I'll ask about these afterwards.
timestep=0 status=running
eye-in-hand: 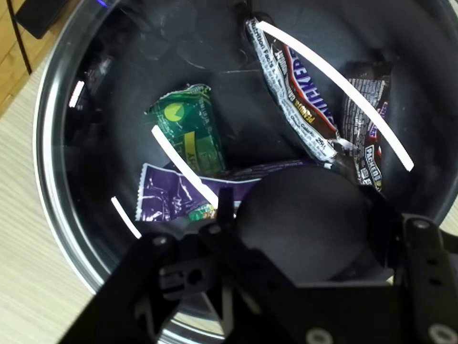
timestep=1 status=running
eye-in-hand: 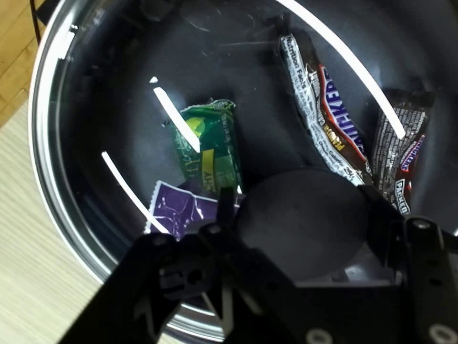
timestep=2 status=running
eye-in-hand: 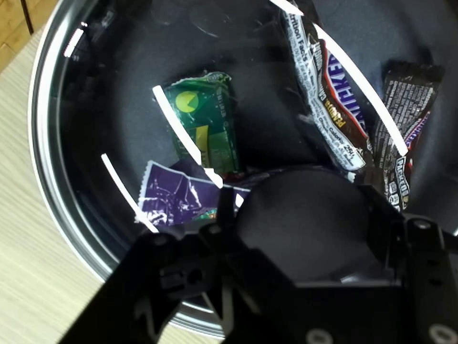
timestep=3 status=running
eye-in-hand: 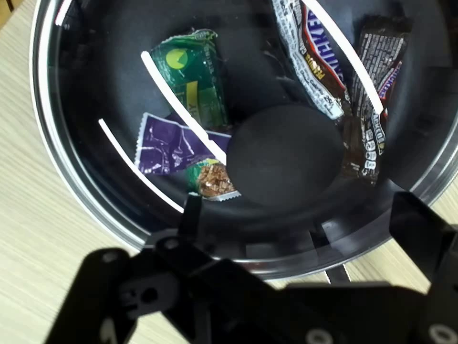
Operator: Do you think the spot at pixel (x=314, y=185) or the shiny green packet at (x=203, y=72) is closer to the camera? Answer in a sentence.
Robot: The spot at pixel (x=314, y=185) is closer.
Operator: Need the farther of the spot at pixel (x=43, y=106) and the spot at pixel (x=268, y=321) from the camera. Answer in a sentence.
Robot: I'd go with the spot at pixel (x=43, y=106).
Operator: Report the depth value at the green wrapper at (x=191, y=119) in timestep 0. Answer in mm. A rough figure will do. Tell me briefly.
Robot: Roughly 253 mm.
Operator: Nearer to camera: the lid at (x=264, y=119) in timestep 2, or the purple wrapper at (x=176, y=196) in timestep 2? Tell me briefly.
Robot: The purple wrapper, it seems.
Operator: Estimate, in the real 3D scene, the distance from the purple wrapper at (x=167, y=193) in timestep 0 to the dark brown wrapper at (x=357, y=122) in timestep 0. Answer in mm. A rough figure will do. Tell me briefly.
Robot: Best guess: 148 mm.
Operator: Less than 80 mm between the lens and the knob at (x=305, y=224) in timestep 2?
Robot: no
